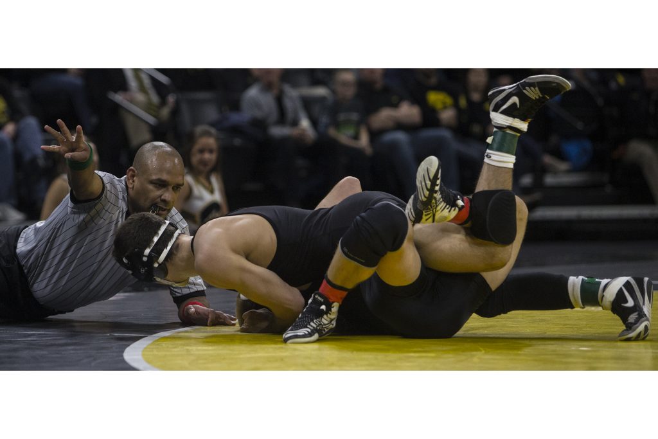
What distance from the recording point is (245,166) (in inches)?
535

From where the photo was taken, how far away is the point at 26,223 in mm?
12656

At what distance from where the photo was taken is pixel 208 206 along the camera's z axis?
10695mm

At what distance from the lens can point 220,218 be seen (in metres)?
5.93

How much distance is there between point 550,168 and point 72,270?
10120 millimetres

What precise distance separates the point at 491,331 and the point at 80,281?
5.64 ft

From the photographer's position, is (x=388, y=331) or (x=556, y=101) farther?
(x=556, y=101)

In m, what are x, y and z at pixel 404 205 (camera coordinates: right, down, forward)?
(0.27, -0.05, 6.07)

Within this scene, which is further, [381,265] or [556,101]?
[556,101]

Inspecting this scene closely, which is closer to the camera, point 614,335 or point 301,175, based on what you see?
point 614,335

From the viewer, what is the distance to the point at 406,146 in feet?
43.9

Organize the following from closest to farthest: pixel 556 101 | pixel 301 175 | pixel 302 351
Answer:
pixel 302 351 → pixel 301 175 → pixel 556 101

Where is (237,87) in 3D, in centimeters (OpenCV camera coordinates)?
(-81, -116, 1489)

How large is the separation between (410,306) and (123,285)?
5.65 ft

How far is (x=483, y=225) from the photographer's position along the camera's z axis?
584cm

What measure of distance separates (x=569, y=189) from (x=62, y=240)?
1015cm

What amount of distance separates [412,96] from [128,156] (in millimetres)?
2926

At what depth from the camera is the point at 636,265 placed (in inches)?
429

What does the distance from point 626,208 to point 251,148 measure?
13.5ft

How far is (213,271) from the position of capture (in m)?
5.66

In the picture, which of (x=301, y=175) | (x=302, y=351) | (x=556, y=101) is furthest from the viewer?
(x=556, y=101)

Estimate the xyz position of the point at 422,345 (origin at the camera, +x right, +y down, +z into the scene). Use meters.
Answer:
(0.32, 0.43, 5.81)

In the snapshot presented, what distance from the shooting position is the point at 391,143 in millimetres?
13367
